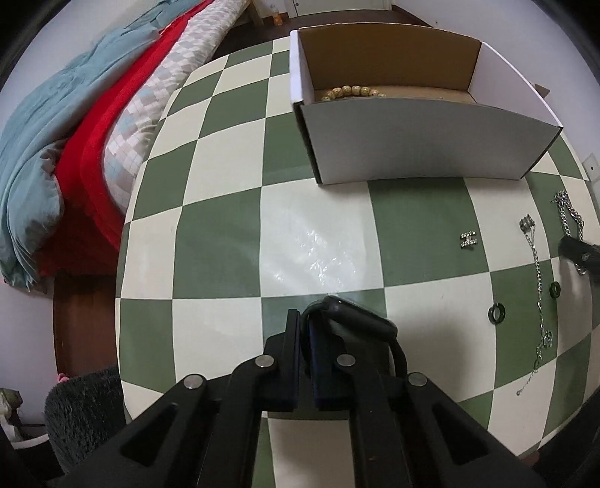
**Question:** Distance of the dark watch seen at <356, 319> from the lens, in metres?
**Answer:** 0.098 metres

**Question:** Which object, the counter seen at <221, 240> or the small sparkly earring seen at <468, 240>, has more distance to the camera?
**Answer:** the counter

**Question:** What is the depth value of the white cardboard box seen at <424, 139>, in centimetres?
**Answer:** 10.4 centimetres

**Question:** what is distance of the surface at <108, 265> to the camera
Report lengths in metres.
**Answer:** 0.434 metres

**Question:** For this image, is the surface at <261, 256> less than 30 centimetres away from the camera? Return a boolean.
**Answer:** true

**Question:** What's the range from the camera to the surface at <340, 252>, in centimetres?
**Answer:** 13.9 centimetres

